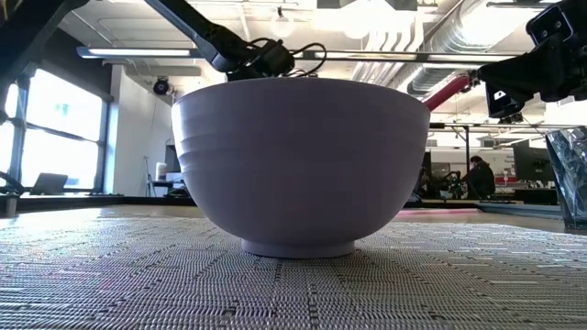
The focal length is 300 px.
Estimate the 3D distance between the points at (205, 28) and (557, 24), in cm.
51.4
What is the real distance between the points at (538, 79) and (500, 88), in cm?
3.7
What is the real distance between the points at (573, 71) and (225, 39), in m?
0.500
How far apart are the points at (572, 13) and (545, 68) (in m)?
0.071
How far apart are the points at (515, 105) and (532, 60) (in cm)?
9.1
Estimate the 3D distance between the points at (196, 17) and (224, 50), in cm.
7.4
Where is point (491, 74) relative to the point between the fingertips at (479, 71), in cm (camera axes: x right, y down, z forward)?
0.9, 0.5, -0.7
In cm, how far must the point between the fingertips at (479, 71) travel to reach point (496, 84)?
2.7
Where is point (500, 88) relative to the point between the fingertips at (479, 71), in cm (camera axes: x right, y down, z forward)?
3.1, 1.7, 0.8
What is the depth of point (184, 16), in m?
0.528
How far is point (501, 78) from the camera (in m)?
0.341
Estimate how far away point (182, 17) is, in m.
0.526
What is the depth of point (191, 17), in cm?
53.4
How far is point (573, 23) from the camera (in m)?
0.337
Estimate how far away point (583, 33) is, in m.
0.330
